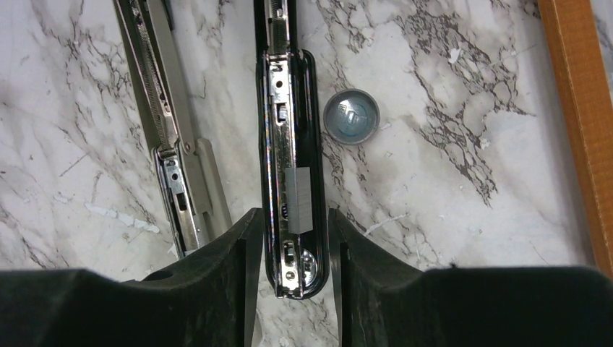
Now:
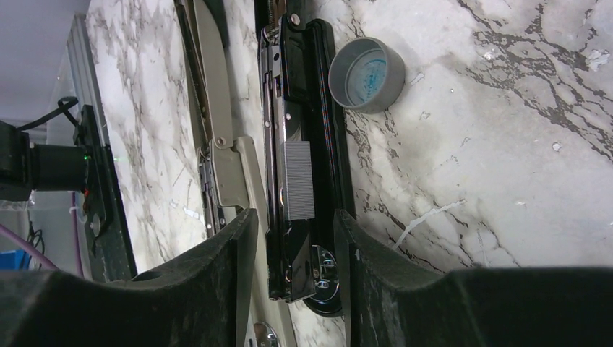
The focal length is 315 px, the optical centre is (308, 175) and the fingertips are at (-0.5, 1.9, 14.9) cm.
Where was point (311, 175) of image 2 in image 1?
[310, 196]
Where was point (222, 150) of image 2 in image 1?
[189, 155]
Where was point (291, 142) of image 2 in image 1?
[298, 168]
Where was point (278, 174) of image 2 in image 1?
[278, 192]
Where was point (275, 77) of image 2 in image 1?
[276, 103]
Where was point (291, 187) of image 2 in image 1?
[299, 206]
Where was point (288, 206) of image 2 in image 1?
[295, 221]
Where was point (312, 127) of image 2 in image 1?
[301, 150]
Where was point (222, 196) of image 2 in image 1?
[195, 203]
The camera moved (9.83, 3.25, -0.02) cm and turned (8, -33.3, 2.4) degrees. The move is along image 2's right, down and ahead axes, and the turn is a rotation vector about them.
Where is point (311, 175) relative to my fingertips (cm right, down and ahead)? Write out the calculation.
In image 1: (310, 196)
Lens distortion: small
Without the rotation = (310, 196) rotated by (-8, 33.3, -2.4) degrees = (523, 247)
Disparity in x = 523 - 311 = 212 px
Pixels from centre = 523 - 308 = 215 px
Depth = (focal length * move right - pixels from centre * move ahead) / disparity = (315 * 9.83 - 215 * (-0.02)) / 212 = (3096.45 - (-4.3)) / 212 = 3100.75 / 212 = 14.6 cm
Right of the camera = (x - centre x) * depth / focal length = (311 - 308) * 14.6 / 315 = 0.1 cm
Down from the camera = (y - centre y) * depth / focal length = (175 - 175) * 14.6 / 315 = 0.0 cm
Offset = (right, down, depth) - fingertips = (0.1, 0.0, 14.6) - (-0.5, 1.9, 14.9) = (0.6, -1.9, -0.3) cm
Between the fingers? maybe
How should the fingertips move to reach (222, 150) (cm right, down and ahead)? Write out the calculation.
In image 1: (189, 155)
Lens distortion: small
Without the rotation = (189, 155) rotated by (-8, 33.3, -2.4) degrees = (379, 201)
Disparity in x = 379 - 222 = 157 px
Pixels from centre = 379 - 308 = 71 px
Depth = (focal length * move right - pixels from centre * move ahead) / disparity = (315 * 9.83 - 71 * (-0.02)) / 157 = (3096.45 - (-1.42)) / 157 = 3097.87 / 157 = 19.7 cm
Right of the camera = (x - centre x) * depth / focal length = (222 - 308) * 19.7 / 315 = -5.4 cm
Down from the camera = (y - centre y) * depth / focal length = (150 - 175) * 19.7 / 315 = -1.6 cm
Offset = (right, down, depth) - fingertips = (-5.4, -1.6, 19.7) - (-0.5, 1.9, 14.9) = (-4.9, -3.5, 4.8) cm
Between the fingers? no
